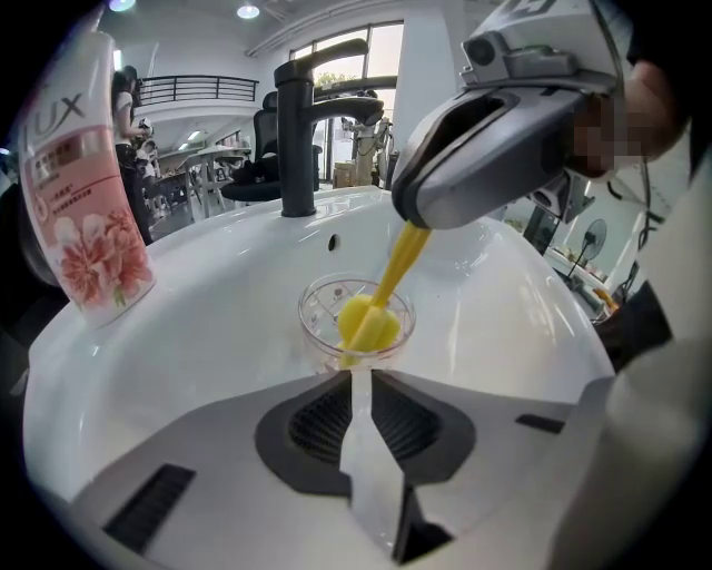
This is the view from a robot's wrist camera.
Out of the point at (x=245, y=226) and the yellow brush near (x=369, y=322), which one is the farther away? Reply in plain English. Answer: Between the point at (x=245, y=226) and the yellow brush near (x=369, y=322), the object deeper in the scene is the point at (x=245, y=226).
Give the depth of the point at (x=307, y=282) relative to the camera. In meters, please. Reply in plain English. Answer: The point at (x=307, y=282) is at a depth of 0.168 meters.
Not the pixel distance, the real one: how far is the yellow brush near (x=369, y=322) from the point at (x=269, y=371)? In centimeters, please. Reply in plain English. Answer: Taking depth into account, the yellow brush near (x=369, y=322) and the point at (x=269, y=371) are 9.8 centimeters apart.
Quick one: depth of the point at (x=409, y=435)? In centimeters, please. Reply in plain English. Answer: In this image, the depth of the point at (x=409, y=435) is roughly 6.0 centimeters.
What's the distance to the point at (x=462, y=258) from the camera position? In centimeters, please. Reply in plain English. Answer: Relative to the camera, the point at (x=462, y=258) sits at a depth of 30.1 centimeters.
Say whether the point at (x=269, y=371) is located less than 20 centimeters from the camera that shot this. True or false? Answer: true
